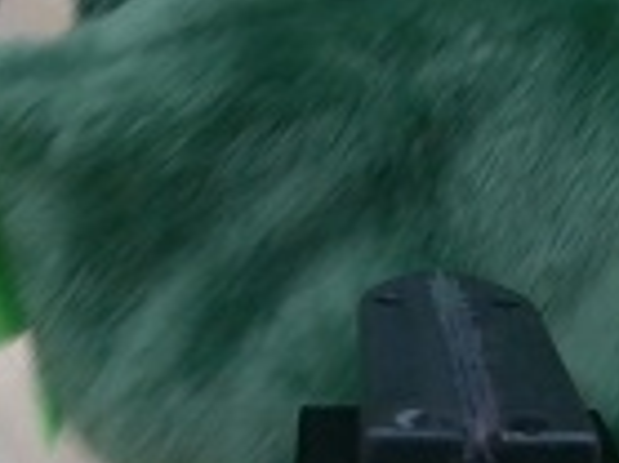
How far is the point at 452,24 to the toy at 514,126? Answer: 1.5 cm
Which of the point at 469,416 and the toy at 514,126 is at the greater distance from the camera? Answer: The toy at 514,126
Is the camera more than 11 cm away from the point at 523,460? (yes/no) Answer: No
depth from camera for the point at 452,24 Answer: 12.5 cm
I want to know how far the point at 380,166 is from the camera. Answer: 11.9 cm
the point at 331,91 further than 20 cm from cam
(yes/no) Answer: No
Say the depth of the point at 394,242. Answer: 10.6 cm
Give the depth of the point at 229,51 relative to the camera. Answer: 12.0 cm
